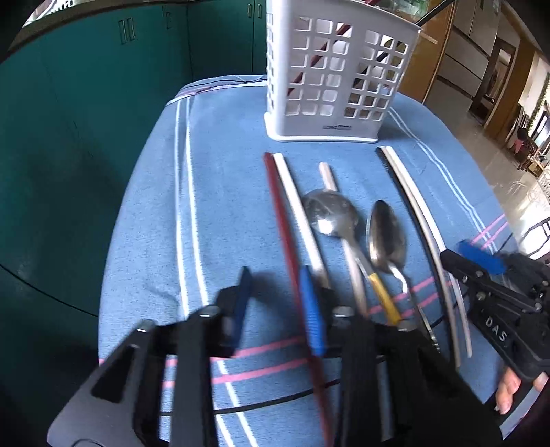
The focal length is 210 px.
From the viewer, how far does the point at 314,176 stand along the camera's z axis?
18.8cm

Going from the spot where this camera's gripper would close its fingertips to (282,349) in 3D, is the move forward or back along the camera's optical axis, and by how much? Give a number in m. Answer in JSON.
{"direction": "back", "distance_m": 0.023}

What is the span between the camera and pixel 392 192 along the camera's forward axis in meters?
0.18

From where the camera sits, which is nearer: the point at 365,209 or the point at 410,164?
the point at 365,209

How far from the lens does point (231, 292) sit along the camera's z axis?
95 millimetres

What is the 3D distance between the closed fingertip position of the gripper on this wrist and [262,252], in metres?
0.02

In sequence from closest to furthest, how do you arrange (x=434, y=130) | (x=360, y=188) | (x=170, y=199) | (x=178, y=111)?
(x=170, y=199), (x=360, y=188), (x=178, y=111), (x=434, y=130)

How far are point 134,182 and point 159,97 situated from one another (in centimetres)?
89.3

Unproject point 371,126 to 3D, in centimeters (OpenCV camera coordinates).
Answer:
(11.1, -10.6, 20.9)

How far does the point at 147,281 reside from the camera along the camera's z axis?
123 millimetres

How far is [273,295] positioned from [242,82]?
1.064ft

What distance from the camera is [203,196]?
0.545ft

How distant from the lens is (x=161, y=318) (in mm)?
110

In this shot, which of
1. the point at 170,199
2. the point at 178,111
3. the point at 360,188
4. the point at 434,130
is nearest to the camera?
the point at 170,199

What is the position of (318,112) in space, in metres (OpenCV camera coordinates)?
(0.043, -0.106, 0.190)

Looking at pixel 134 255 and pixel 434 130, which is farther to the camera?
pixel 434 130

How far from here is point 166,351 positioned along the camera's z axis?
63 mm

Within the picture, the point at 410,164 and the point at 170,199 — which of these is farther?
the point at 410,164

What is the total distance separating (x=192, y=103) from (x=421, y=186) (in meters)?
0.31

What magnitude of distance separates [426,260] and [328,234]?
0.315 feet

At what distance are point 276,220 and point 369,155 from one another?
0.14 meters

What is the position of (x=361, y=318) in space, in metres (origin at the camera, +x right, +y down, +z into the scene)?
(0.034, 0.039, 0.071)

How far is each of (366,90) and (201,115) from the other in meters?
0.20

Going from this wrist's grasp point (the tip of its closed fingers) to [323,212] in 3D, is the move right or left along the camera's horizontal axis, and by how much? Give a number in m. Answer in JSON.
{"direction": "right", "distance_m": 0.036}

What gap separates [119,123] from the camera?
0.51 metres

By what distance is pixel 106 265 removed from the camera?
0.12m

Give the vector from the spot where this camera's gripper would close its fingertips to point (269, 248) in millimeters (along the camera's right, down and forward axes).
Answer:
(-4, -14, 14)
